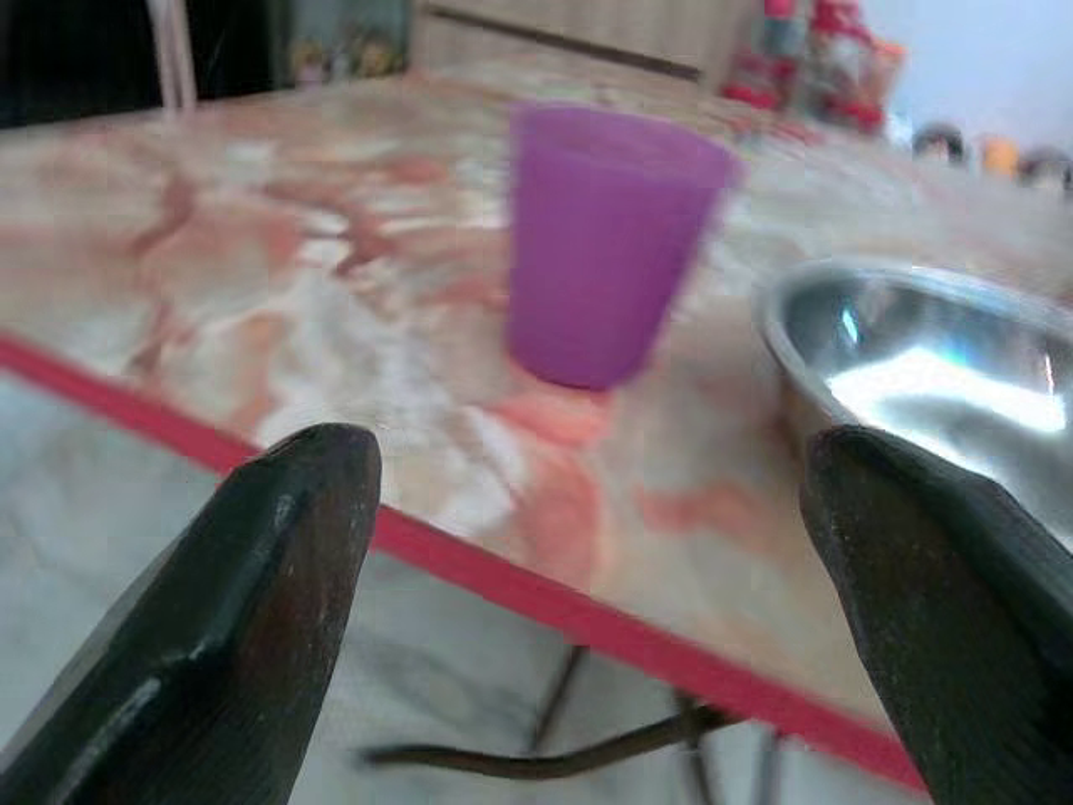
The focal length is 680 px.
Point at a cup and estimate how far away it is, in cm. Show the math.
Position in the image: (609, 242)
Edge pixels: (512, 245), (694, 252)
Size in pixels = sqrt((694 - 512)^2 + (252 - 245)^2) = 182 px
Physical size: about 5.9 cm
Depth = focal length * physical size / size in pixels = 680 * 5.9 / 182 = 22.0 cm
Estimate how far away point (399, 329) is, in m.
0.257
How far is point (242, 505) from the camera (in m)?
0.069
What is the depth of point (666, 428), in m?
0.235
